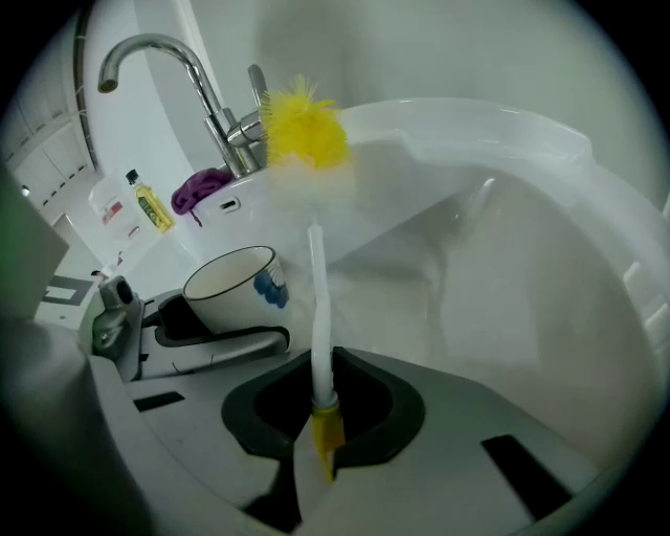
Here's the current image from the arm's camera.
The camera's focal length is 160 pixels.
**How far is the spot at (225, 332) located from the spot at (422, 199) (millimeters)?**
Around 180 millimeters, point to point.

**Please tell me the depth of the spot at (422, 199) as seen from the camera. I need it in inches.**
The camera is 4.7 inches from the spot at (422, 199).

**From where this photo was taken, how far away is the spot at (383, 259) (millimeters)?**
141 millimeters or so.

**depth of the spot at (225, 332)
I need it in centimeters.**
That's 8.5 centimeters.

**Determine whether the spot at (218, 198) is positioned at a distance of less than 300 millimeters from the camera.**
Yep.

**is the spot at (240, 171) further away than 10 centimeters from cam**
Yep.

